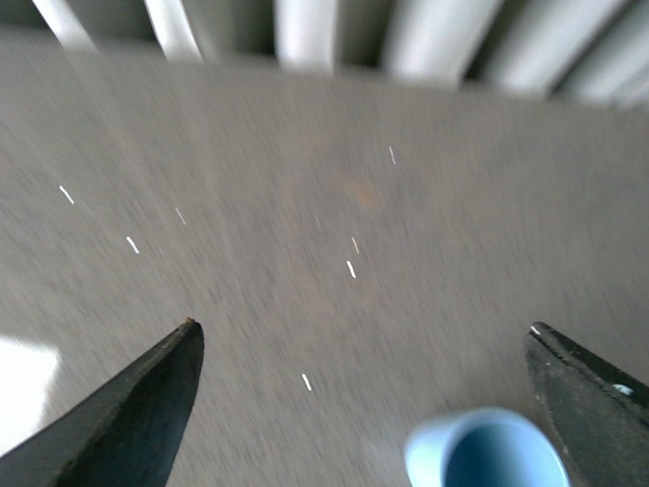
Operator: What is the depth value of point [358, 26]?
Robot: 44.1 centimeters
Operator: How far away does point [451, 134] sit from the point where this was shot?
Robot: 45.3 centimeters
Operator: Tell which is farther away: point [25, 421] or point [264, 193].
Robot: Point [264, 193]
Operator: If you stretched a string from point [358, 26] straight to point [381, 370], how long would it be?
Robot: 36.0 centimeters
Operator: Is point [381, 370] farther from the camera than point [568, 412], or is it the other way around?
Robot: Point [381, 370]
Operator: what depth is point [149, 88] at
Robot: 43.6 centimeters
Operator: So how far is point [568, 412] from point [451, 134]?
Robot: 41.2 centimeters
